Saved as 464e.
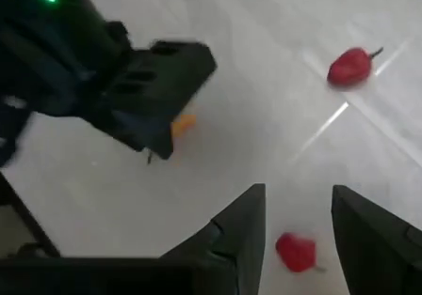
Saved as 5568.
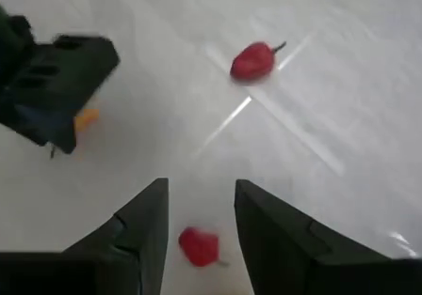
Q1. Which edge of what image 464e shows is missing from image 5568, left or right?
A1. Left

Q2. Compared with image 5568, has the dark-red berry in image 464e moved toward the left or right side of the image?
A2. Right

